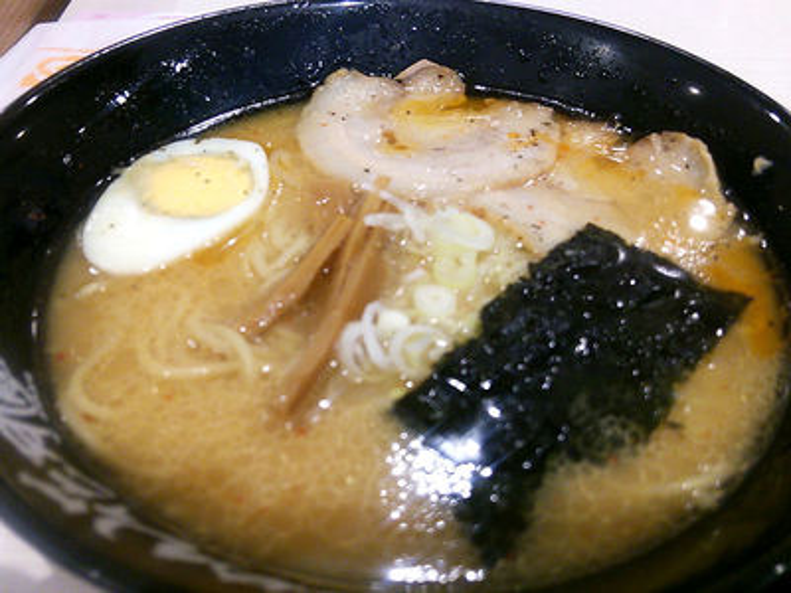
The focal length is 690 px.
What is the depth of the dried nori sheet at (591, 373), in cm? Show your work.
Edges: (469, 539), (744, 294)
True size ≈ 8.1 cm
Size in pixels = √((744 − 469)² + (539 − 294)²) = 368 px
Distance from the camera = focal length × true size / size in pixels = 690 × 8.1 / 368 = 15.2 cm
